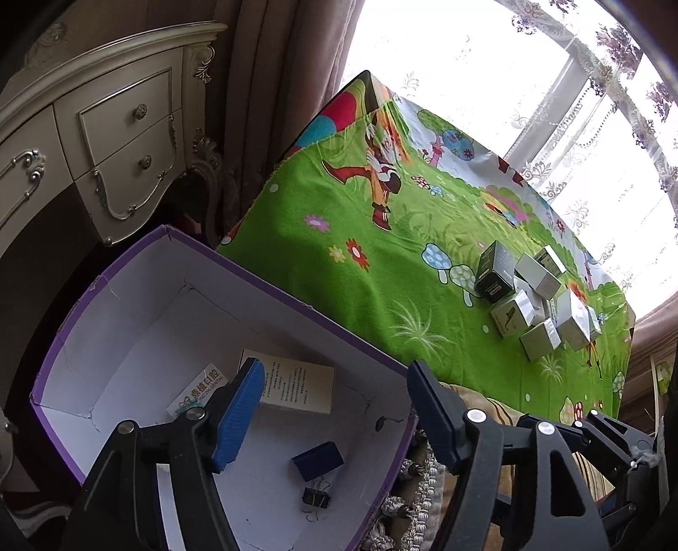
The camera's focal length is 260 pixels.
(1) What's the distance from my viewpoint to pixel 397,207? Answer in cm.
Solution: 33.8
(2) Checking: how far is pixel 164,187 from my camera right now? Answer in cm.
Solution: 45.4
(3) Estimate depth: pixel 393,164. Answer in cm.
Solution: 39.4
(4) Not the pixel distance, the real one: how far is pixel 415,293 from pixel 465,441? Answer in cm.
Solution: 21.3
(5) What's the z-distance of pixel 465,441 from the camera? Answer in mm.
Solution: 61
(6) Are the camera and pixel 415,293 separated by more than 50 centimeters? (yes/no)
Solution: no
